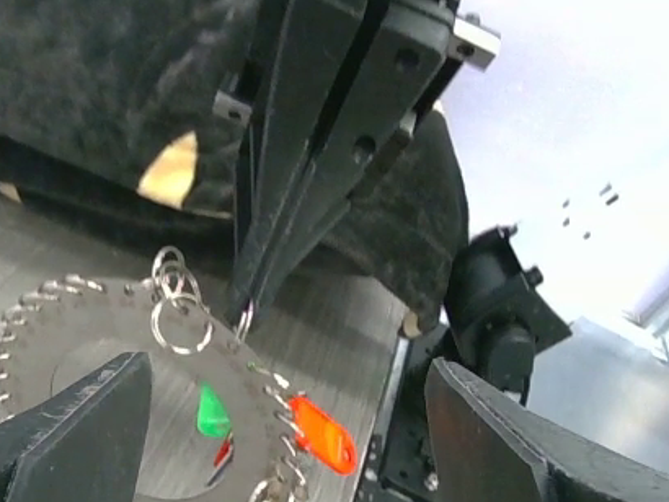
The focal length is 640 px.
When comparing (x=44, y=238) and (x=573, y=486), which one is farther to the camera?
(x=44, y=238)

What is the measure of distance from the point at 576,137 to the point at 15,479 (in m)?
0.711

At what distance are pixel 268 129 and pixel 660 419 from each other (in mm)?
580

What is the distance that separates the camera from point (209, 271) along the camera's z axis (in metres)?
0.521

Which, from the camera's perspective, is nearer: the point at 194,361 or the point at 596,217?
the point at 194,361

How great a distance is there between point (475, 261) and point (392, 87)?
0.257m

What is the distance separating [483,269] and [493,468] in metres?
0.351

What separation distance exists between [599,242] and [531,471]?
35.1 cm

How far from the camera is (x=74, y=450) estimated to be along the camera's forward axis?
9.3 centimetres

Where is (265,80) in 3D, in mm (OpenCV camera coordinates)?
(-26, -62, 236)

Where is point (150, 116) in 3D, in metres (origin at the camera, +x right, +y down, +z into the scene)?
(-0.122, -0.089, 0.423)

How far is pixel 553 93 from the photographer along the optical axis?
0.686m

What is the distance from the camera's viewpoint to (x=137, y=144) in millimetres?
425

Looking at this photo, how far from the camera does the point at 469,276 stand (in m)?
0.443

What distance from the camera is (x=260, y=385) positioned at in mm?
238

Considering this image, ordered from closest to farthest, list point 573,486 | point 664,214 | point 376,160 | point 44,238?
point 573,486
point 376,160
point 664,214
point 44,238

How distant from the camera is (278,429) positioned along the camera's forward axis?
0.788ft

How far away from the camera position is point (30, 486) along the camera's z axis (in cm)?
7.7

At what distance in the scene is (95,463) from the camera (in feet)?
0.335

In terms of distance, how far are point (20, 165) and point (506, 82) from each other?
0.484 m

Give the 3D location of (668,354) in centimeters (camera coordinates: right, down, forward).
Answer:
(37.9, 11.9, 74.1)

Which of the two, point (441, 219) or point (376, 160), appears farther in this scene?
point (441, 219)

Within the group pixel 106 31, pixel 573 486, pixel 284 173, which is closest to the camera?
pixel 573 486
